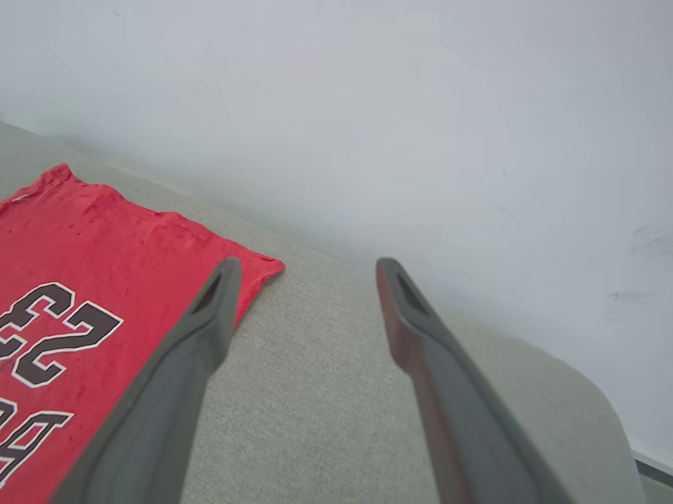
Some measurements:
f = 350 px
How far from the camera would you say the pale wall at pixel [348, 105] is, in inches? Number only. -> 18.2
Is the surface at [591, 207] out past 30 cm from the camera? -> Yes
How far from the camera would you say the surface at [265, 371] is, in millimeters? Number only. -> 300
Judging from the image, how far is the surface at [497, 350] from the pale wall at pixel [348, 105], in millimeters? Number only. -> 357
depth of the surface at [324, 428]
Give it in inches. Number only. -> 11.1
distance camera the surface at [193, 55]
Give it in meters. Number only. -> 0.493
